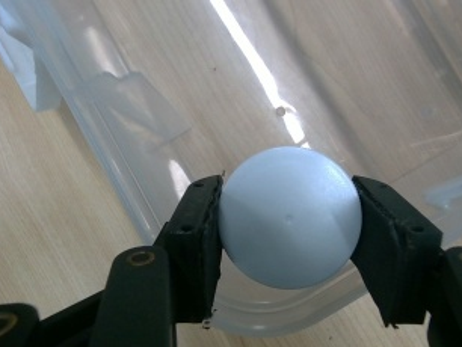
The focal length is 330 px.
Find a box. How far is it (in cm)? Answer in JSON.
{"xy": [421, 86], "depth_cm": 20.1}
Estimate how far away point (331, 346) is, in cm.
19.6
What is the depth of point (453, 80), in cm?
20.1
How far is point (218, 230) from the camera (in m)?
0.091
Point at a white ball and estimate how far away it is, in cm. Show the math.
Location: (290, 221)
Edges: (219, 218), (361, 218)
Apparent size = 361 - 219 = 142 px
Actual size ~ 3.9 cm
Depth = focal length * actual size / apparent size = 330 * 3.9 / 142 = 9.1 cm
